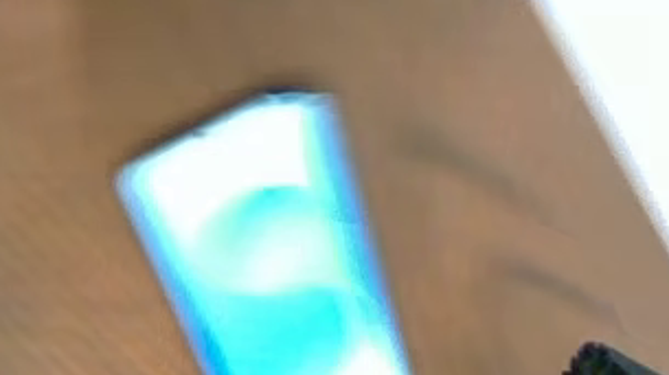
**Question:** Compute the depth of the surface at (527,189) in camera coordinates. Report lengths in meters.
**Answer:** approximately 0.348 m

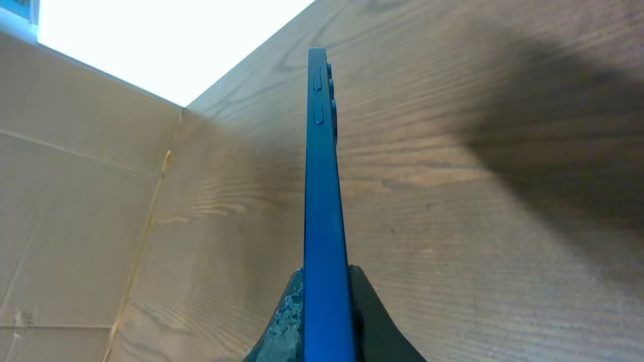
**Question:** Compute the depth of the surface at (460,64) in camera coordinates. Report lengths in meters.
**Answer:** approximately 0.275 m

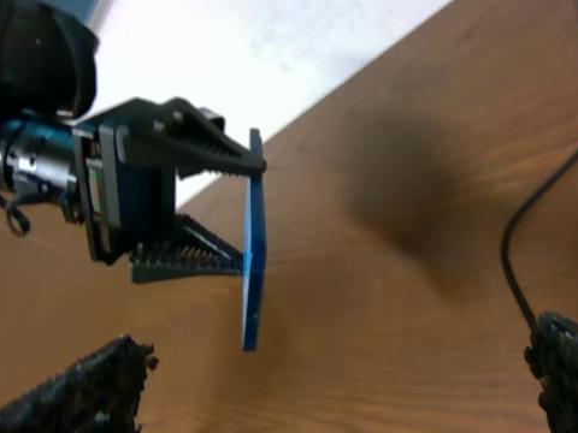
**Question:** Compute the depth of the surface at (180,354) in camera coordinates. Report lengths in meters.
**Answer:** approximately 0.615 m

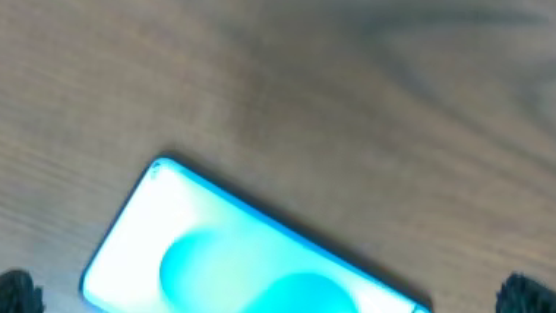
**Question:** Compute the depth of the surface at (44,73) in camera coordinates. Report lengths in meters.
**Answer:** approximately 0.230 m

